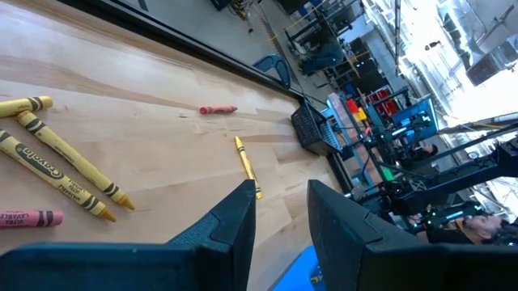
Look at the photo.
- Exercise: find the lateral displacement from the fingertips to the yellow crayon at pixel (35, 125). Use meters. A rough figure will do. Format: JSON Use signs: + is left.
- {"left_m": 0.15}
- wrist view, how much up or down to line the jaws with the pink crayon at pixel (14, 218)? Use meters. A rough figure will do. Format: JSON Use signs: + is down.
- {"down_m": 0.03}
- How far should you strafe to line up with the pink crayon at pixel (14, 218)? Use meters. A rough figure will do. Format: JSON Positive means left.
- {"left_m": 0.14}
